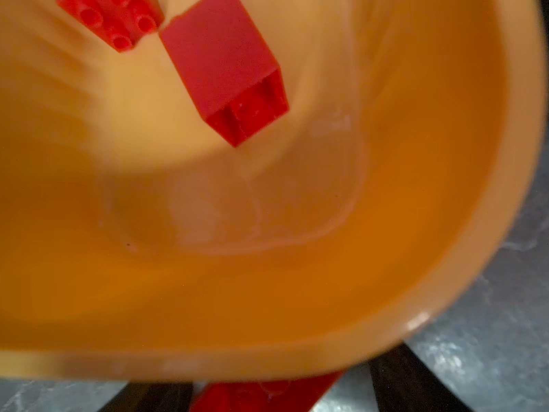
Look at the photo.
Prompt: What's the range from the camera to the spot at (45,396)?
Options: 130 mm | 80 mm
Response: 130 mm

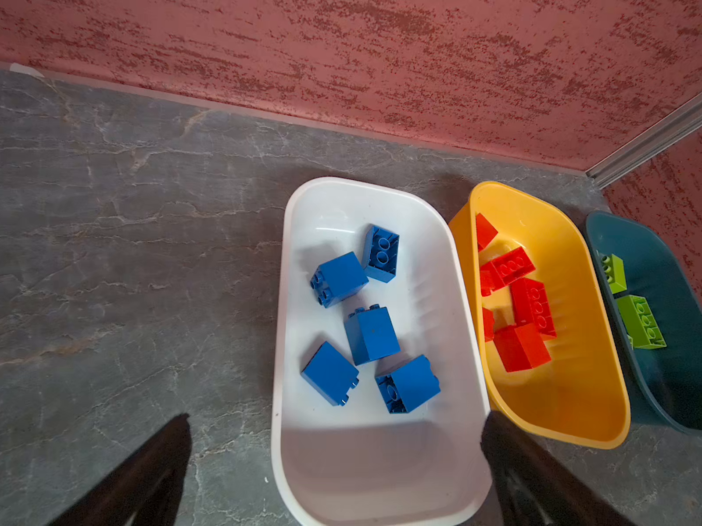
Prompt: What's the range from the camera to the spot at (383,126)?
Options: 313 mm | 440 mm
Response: 440 mm

